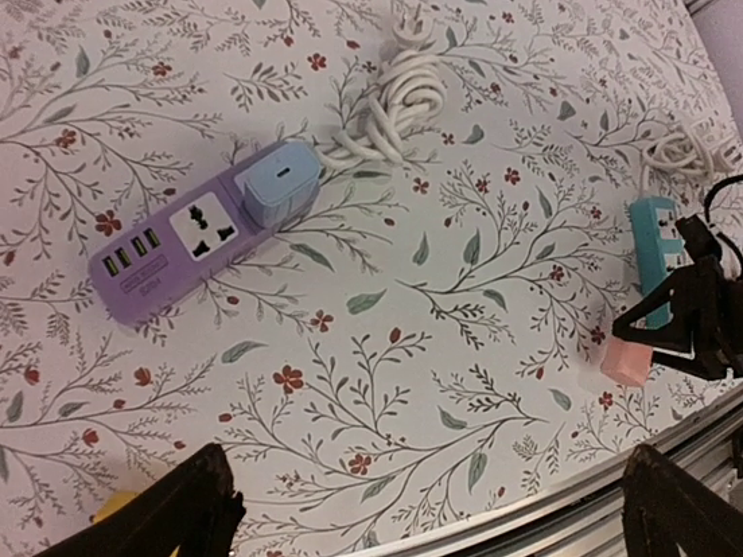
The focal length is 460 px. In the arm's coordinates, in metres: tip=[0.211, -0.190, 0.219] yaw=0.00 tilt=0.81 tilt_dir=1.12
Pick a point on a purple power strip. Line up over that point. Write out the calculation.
Purple power strip: pixel (151, 267)
Spot straight below the gripper: (289, 403)
Offset right in the picture ~ -0.094 m
Offset up in the picture ~ 0.076 m
Picture right, in the arm's axes = (cos(yaw), sin(yaw)) = (cos(0.00), sin(0.00)) = (1.000, 0.000)
Picture up, in the arm's axes = (-sin(yaw), cos(yaw)) = (0.000, 1.000)
Move = offset right * picture right + offset up * picture up = -0.094 * (1.000, 0.000) + 0.076 * (0.000, 1.000) = (-0.094, 0.076) m
New position = tip + move = (0.211, -0.190) + (-0.094, 0.076) = (0.117, -0.114) m
Length of the move = sqrt((-0.094)**2 + 0.076**2) = 0.121 m
Lined up already (within 0.02 m)? 0.121 >= 0.02, so no
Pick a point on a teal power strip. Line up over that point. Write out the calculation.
Teal power strip: pixel (660, 246)
Spot straight below the gripper: (289, 403)
Offset right in the picture ~ 0.349 m
Offset up in the picture ~ 0.142 m
Picture right, in the arm's axes = (cos(yaw), sin(yaw)) = (cos(0.00), sin(0.00)) = (1.000, 0.000)
Picture up, in the arm's axes = (-sin(yaw), cos(yaw)) = (0.000, 1.000)
Move = offset right * picture right + offset up * picture up = 0.349 * (1.000, 0.000) + 0.142 * (0.000, 1.000) = (0.349, 0.142) m
New position = tip + move = (0.211, -0.190) + (0.349, 0.142) = (0.560, -0.048) m
Length of the move = sqrt(0.349**2 + 0.142**2) = 0.377 m
Lined up already (within 0.02 m)? 0.377 >= 0.02, so no
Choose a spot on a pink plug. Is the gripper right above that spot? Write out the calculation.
Pink plug: pixel (626, 363)
Spot straight below the gripper: (289, 403)
Offset right in the picture ~ 0.258 m
Offset up in the picture ~ 0.026 m
Picture right, in the arm's axes = (cos(yaw), sin(yaw)) = (cos(0.00), sin(0.00)) = (1.000, 0.000)
Picture up, in the arm's axes = (-sin(yaw), cos(yaw)) = (0.000, 1.000)
Move = offset right * picture right + offset up * picture up = 0.258 * (1.000, 0.000) + 0.026 * (0.000, 1.000) = (0.258, 0.026) m
New position = tip + move = (0.211, -0.190) + (0.258, 0.026) = (0.469, -0.164) m
Length of the move = sqrt(0.258**2 + 0.026**2) = 0.259 m
Lined up (within 0.02 m)? 0.259 >= 0.02, so no
